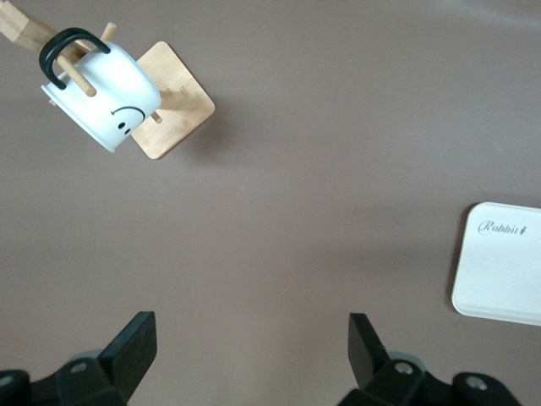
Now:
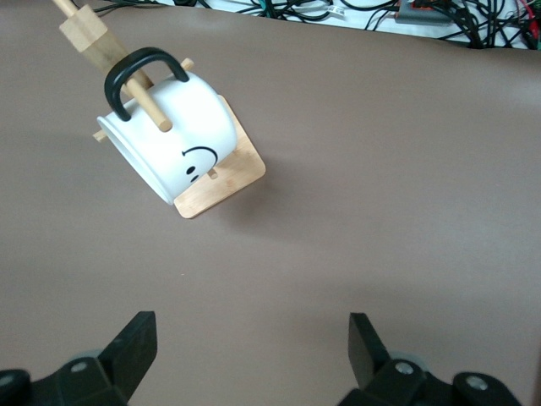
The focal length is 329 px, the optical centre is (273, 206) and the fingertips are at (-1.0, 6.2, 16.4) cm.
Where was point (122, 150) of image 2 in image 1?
[66, 112]
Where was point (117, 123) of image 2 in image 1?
[55, 92]
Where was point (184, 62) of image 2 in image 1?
[106, 29]
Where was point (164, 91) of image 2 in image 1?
[91, 62]
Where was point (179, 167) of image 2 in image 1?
[111, 124]
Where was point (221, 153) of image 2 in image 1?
[146, 109]
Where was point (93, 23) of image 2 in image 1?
[16, 15]
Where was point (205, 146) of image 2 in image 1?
[130, 105]
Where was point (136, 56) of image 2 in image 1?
[60, 37]
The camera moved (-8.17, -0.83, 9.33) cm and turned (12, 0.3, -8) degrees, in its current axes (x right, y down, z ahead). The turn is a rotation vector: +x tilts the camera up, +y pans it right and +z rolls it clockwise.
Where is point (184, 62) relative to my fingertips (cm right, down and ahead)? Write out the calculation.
Same point in image 1: (106, 29)
Lens distortion: small
Corrected for the turn = (106, 29) rotated by (-12, -0.3, 8) degrees = (138, 90)
Shift in x = 138 - 184 = -46 px
Pixels from centre = 138 - 273 = -135 px
Depth = (focal length * move right - pixels from centre * move ahead) / shift = (329 * (-8.17) - (-135) * 9.33) / (-46) = (-2687.93 - (-1259.55)) / (-46) = -1428.38 / (-46) = 31.1 cm
Right of the camera ~ -8.4 cm
Down from the camera ~ -13.8 cm
From the fingertips = (right, down, depth) - fingertips = (-8.4, -13.8, 31.1) - (-1.0, 6.2, 16.4) = (-7.4, -20.0, 14.7) cm
Between the fingers? no
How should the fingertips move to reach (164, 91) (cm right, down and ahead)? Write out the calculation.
Same point in image 1: (91, 62)
Lens distortion: small
Corrected for the turn = (91, 62) rotated by (-12, -0.3, 8) degrees = (118, 116)
Shift in x = 118 - 164 = -46 px
Pixels from centre = 118 - 273 = -155 px
Depth = (focal length * move right - pixels from centre * move ahead) / shift = (329 * (-8.17) - (-155) * 9.33) / (-46) = (-2687.93 - (-1446.15)) / (-46) = -1241.78 / (-46) = 27.0 cm
Right of the camera = (x - centre x) * depth / focal length = (164 - 273) * 27.0 / 329 = -8.9 cm
Down from the camera = (y - centre y) * depth / focal length = (91 - 206) * 27.0 / 329 = -9.4 cm
From the fingertips = (right, down, depth) - fingertips = (-8.9, -9.4, 27.0) - (-1.0, 6.2, 16.4) = (-7.9, -15.6, 10.6) cm
Between the fingers? no
